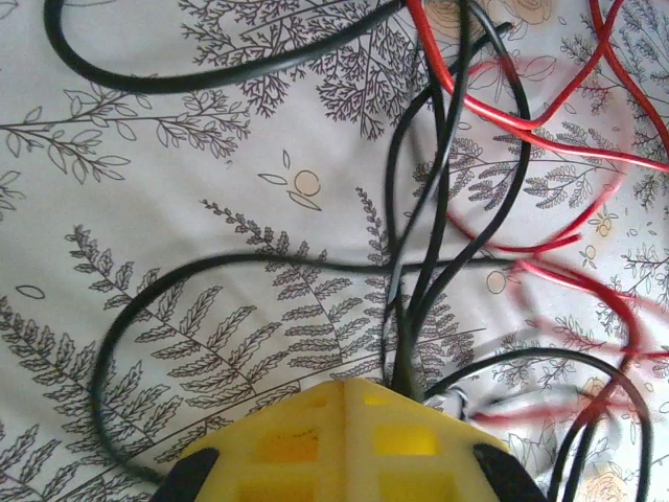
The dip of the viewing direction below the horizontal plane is 66 deg.
